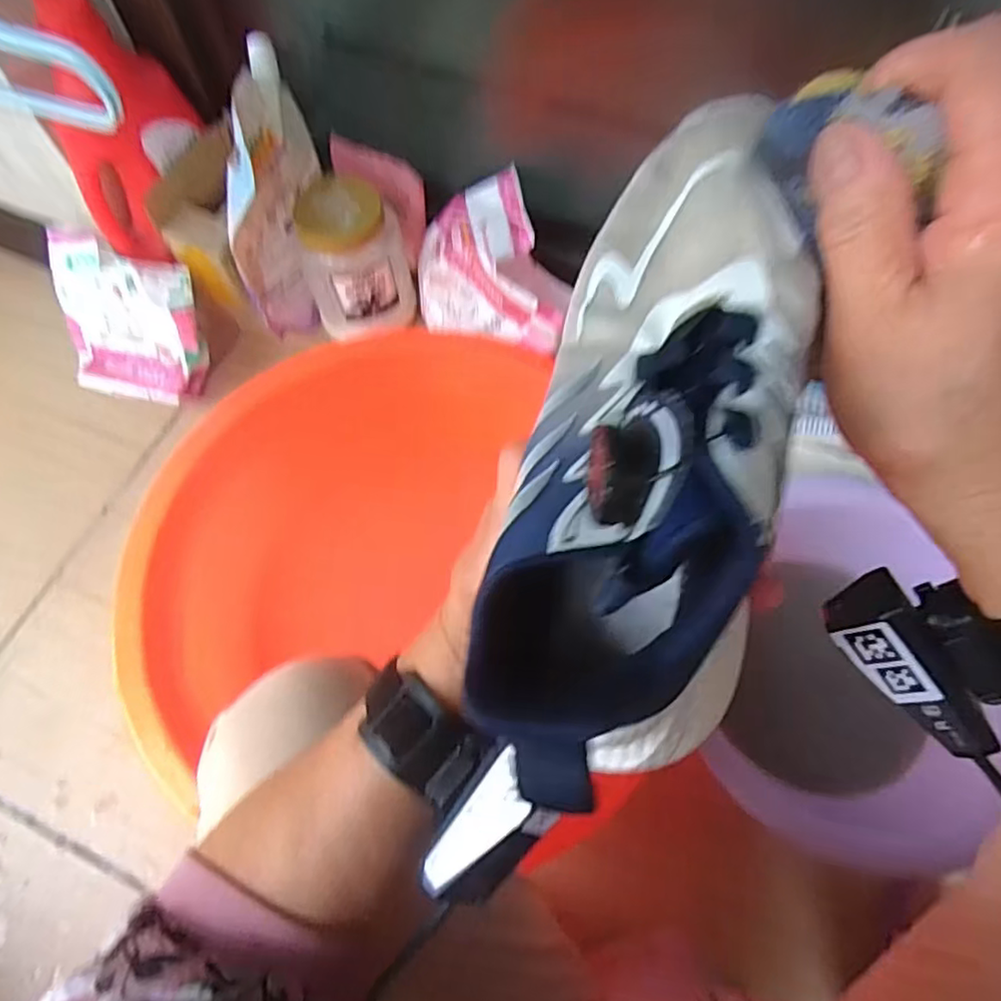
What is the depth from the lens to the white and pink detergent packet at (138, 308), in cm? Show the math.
Edges: (99, 237), (100, 392)
Real span across the view ≈ 19.6 cm
Span in pixels = sqrt((100 - 99)^2 + (392 - 237)^2) = 155 px
Focal length ≈ 630 px
Depth = focal length * real span / span in pixels = 630 * 19.6 / 155 = 79.7 cm
